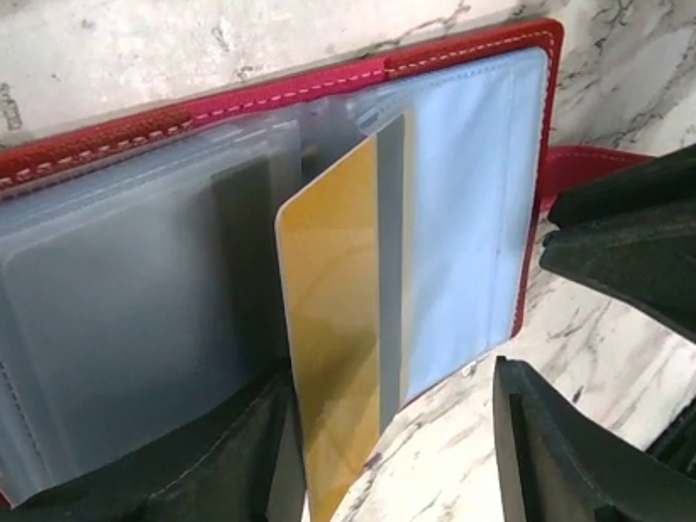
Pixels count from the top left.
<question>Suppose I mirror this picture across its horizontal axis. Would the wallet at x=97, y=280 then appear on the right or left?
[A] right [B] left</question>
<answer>B</answer>
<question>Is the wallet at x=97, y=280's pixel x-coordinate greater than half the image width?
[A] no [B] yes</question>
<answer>A</answer>
